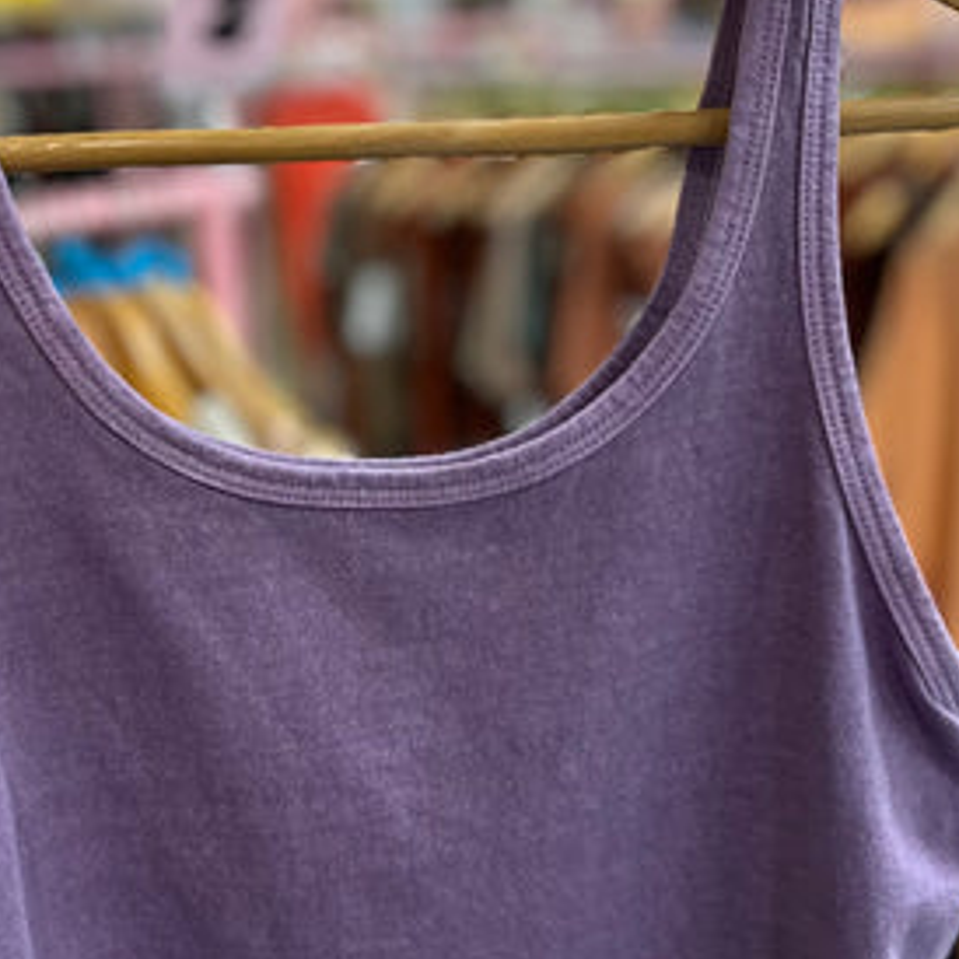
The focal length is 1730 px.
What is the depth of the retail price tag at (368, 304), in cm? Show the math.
Edges: (372, 258), (372, 360)
Physical span ≈ 19.6 cm
Span in pixels = 360 - 258 = 102 px
Distance = focal length * physical span / span in pixels = 1730 * 19.6 / 102 = 332.4 cm
